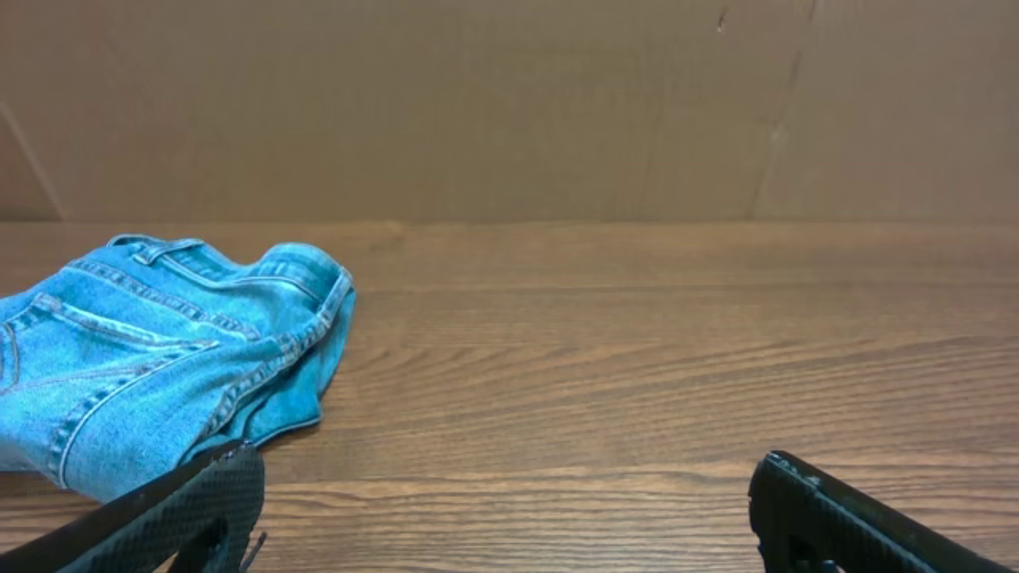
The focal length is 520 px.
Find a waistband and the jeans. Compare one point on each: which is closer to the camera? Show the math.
Waistband: pixel (295, 263), depth ≈ 36.5 cm
Jeans: pixel (171, 344), depth ≈ 30.5 cm
Depths: 30.5 < 36.5
Closer to the camera: jeans
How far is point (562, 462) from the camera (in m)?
0.31
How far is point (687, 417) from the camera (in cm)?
34.7
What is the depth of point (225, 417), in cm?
27.1
